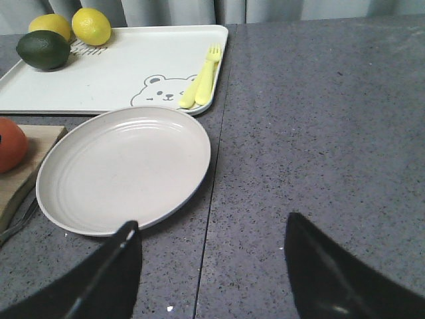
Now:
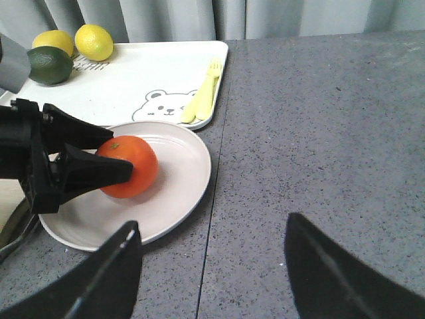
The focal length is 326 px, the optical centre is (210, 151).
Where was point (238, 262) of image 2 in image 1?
[237, 246]
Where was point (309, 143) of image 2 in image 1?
[310, 128]
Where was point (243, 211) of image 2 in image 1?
[243, 195]
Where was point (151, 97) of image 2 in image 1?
[150, 82]
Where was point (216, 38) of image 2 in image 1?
[216, 22]
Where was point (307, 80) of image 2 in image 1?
[309, 64]
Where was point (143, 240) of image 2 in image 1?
[142, 225]
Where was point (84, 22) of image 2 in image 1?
[80, 6]
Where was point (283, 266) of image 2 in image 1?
[283, 251]
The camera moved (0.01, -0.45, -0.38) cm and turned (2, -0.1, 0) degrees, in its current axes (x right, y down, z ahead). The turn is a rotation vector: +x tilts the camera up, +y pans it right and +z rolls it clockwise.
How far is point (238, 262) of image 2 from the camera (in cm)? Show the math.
Match in image 1: (237, 246)
Lens distortion: small
Without the rotation = (237, 246) rotated by (-2, 0.1, 0) degrees = (238, 258)
Shift in y = 258 - 262 = -4 px, too small to triangulate
Depth by eye ≈ 31.4 cm
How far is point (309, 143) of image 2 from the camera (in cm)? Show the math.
Match in image 1: (310, 128)
Lens distortion: small
Without the rotation = (310, 128) rotated by (-2, 0.1, 0) degrees = (310, 139)
Shift in y = 139 - 143 = -4 px, too small to triangulate
Depth by eye ≈ 42.5 cm
